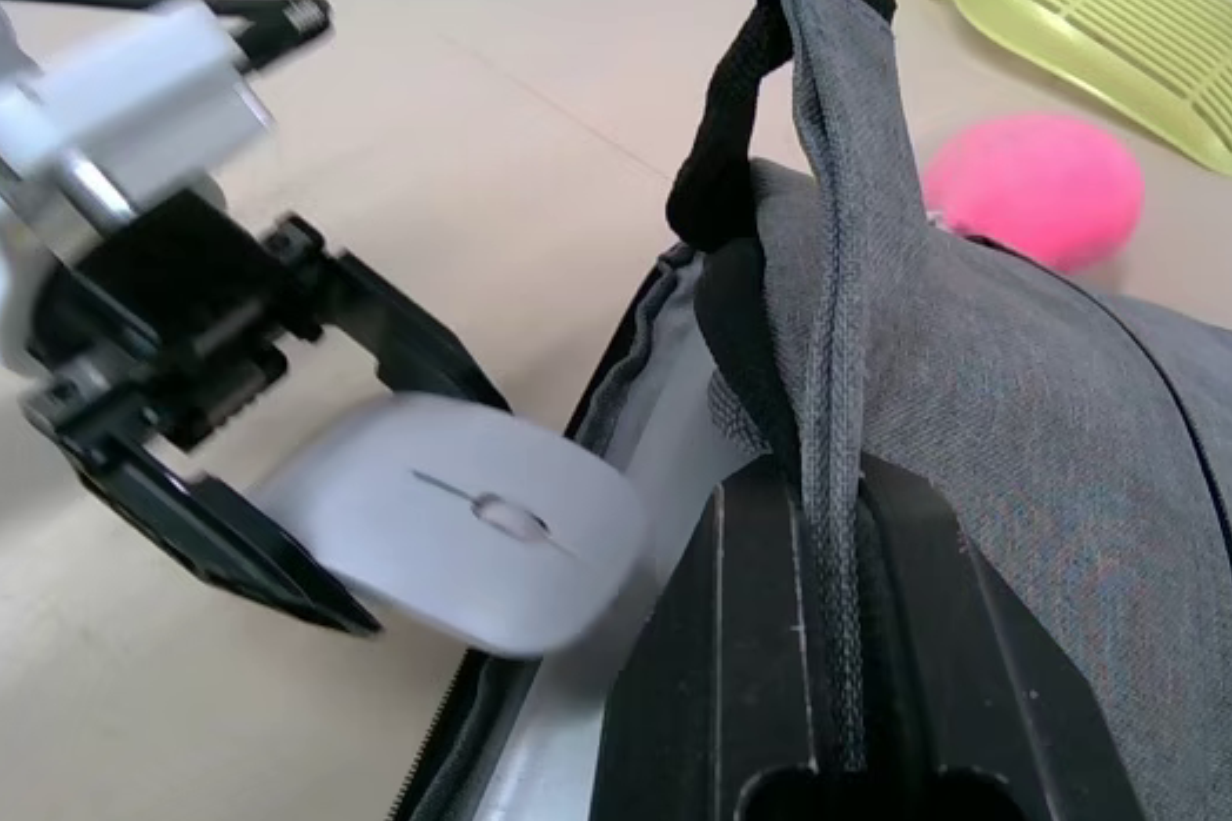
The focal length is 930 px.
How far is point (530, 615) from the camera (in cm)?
19.1
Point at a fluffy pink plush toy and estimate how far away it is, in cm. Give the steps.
Location: (1047, 184)
Opposite edges: (942, 148), (1136, 219)
Span in pixels = √((1136 − 942)² + (219 − 148)²) = 207 px
True span ≈ 8.5 cm
Distance from the camera = focal length × true span / span in pixels = 930 × 8.5 / 207 = 38.2 cm
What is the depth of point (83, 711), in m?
0.24
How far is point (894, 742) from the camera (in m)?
0.06
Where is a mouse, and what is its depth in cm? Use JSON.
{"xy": [462, 518], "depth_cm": 20.2}
